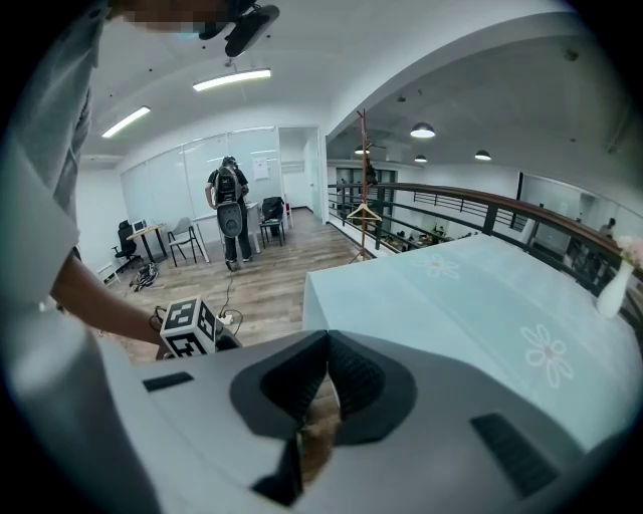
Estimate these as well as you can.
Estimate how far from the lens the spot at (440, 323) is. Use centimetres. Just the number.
22.5
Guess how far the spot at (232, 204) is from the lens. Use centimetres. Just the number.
166.7
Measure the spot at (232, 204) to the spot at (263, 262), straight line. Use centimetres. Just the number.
90.8
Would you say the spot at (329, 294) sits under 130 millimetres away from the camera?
No.
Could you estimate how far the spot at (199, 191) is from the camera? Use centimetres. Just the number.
254.5
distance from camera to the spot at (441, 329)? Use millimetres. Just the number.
213
